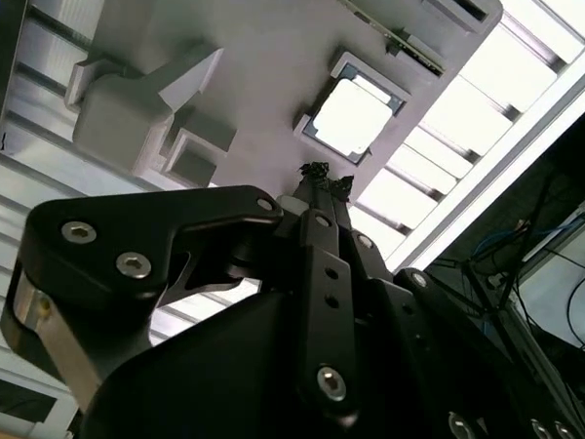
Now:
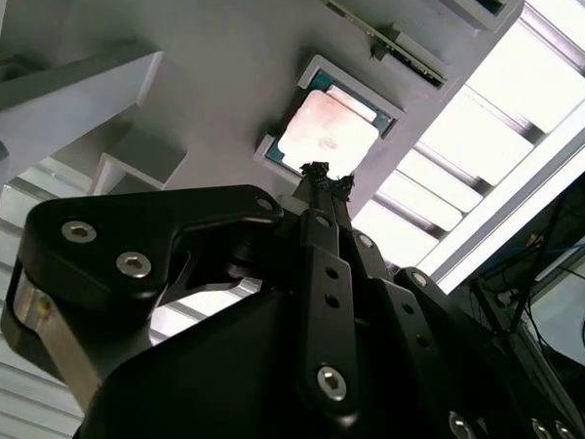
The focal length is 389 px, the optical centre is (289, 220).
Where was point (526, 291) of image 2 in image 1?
[514, 273]
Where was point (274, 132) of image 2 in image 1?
[310, 112]
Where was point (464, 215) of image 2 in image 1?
[458, 180]
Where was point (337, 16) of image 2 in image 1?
[362, 22]
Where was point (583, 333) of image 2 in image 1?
[568, 312]
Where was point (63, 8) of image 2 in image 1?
[146, 15]
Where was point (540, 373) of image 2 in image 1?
[527, 347]
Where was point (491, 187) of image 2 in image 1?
[480, 157]
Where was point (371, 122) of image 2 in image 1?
[387, 104]
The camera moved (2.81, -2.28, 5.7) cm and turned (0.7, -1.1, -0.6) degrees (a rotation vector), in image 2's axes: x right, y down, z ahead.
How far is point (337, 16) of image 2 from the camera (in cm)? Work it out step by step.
Same point in image 1: (362, 22)
Lens distortion: small
With the camera's turn undone = (362, 22) rotated by (-0.7, 1.1, 0.6) degrees = (371, 28)
Parallax in x = 371 - 337 = 34 px
Pixels from centre = 371 - 289 = 82 px
Depth = (focal length · move right - pixels from centre · move ahead) / parallax = (389 · 2.81 - 82 · 5.7) / 34 = (1093.09 - 467.4) / 34 = 625.69 / 34 = 18.4 cm
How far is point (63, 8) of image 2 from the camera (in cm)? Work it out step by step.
Same point in image 1: (146, 15)
Lens distortion: small
With the camera's turn undone = (146, 15) rotated by (-0.7, 1.1, 0.6) degrees = (157, 21)
Parallax in x = 157 - 63 = 94 px
Pixels from centre = 157 - 289 = -132 px
Depth = (focal length · move right - pixels from centre · move ahead) / parallax = (389 · 2.81 - (-132) · 5.7) / 94 = (1093.09 - (-752.4)) / 94 = 1845.49 / 94 = 19.6 cm
